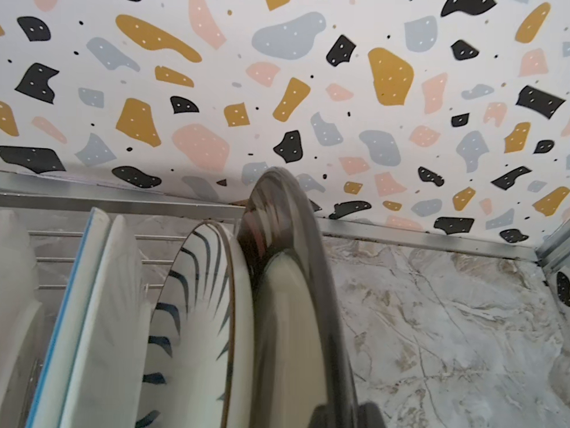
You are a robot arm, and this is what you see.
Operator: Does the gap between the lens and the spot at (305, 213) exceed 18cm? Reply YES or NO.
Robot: NO
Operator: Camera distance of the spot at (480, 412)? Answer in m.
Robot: 0.372m
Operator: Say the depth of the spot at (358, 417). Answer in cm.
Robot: 8.6cm
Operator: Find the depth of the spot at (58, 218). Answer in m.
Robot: 0.428m
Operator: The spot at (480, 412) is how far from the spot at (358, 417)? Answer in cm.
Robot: 36.9cm
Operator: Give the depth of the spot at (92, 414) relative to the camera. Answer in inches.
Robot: 6.1in
